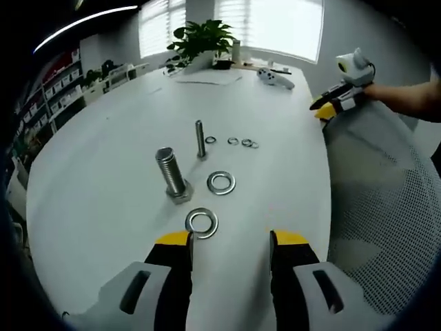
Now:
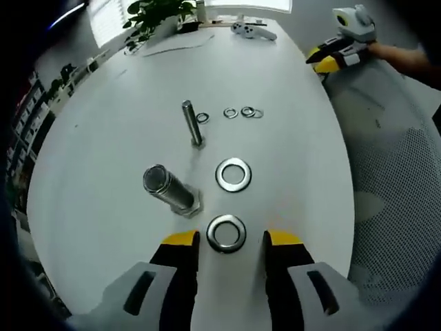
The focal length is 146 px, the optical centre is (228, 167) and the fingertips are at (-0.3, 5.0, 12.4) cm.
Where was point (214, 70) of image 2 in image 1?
[232, 107]
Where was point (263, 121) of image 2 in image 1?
[258, 151]
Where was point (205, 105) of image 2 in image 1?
[216, 130]
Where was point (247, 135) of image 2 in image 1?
[241, 158]
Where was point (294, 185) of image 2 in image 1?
[271, 200]
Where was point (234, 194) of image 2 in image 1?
[218, 196]
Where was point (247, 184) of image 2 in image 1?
[230, 191]
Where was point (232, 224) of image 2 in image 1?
[208, 216]
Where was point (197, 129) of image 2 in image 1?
[203, 144]
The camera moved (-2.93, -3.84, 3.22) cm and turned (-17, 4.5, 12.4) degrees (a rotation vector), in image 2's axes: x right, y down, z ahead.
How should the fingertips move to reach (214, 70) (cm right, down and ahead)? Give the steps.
Same point in image 1: (232, 107)
Lens distortion: too large to triangulate
Estimated depth: about 23.6 cm
Right of the camera: about -2.7 cm
Down from the camera: about -18.7 cm
From the fingertips = (right, down, depth) - fingertips = (-2.7, -18.7, 23.6) - (-0.3, 5.0, 12.4) = (-2.4, -23.7, 11.2) cm
Would the fingertips close on that exact spot? no
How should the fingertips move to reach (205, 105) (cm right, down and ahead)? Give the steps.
Same point in image 1: (216, 130)
Lens distortion: too large to triangulate
Estimated depth: about 18.9 cm
Right of the camera: about -3.2 cm
Down from the camera: about -8.7 cm
From the fingertips = (right, down, depth) - fingertips = (-3.2, -8.7, 18.9) - (-0.3, 5.0, 12.4) = (-2.9, -13.7, 6.5) cm
Would the fingertips close on that exact spot? no
